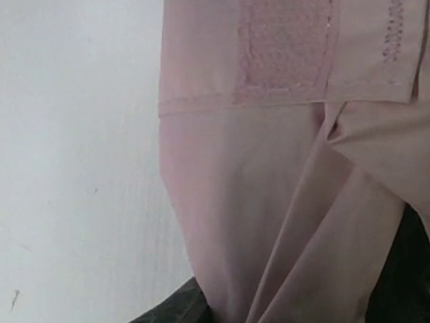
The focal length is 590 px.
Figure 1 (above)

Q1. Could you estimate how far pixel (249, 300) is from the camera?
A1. 11 cm.

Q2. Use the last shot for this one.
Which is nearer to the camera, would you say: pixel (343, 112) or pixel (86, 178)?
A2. Pixel (343, 112).

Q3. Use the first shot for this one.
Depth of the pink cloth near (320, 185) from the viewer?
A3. 10 cm.

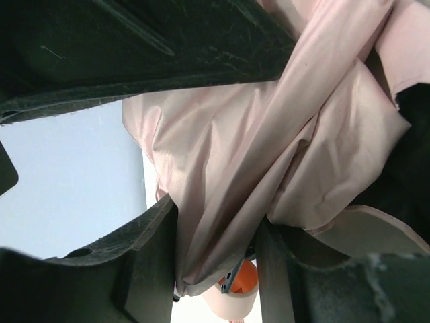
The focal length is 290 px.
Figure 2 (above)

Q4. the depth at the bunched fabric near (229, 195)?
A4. 10 cm.

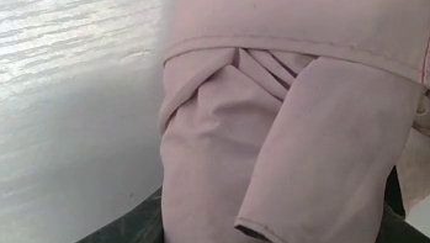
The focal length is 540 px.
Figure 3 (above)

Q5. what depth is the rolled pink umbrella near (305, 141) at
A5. 9 cm.

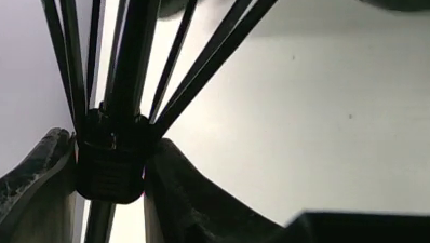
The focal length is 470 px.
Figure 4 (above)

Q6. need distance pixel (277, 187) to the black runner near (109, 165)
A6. 28 cm.

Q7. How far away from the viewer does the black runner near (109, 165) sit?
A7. 12 cm.

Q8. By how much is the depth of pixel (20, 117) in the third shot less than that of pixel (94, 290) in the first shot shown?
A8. 5 cm.

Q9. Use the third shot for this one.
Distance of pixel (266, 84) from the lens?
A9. 10 cm.

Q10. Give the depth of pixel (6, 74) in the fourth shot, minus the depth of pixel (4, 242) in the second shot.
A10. 9 cm.

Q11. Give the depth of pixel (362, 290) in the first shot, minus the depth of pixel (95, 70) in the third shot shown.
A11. -6 cm.

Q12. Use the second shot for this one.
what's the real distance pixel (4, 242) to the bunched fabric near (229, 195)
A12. 60 cm.

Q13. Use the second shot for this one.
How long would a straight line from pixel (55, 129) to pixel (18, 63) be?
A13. 50 cm.

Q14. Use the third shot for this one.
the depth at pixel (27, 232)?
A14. 15 cm.

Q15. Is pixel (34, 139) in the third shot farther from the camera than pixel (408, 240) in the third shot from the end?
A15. Yes.

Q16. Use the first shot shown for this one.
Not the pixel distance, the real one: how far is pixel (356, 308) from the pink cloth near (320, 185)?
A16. 2 cm.

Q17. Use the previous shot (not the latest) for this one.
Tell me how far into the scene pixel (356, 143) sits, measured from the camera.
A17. 9 cm.

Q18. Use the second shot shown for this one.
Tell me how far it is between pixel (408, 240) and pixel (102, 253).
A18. 10 cm.

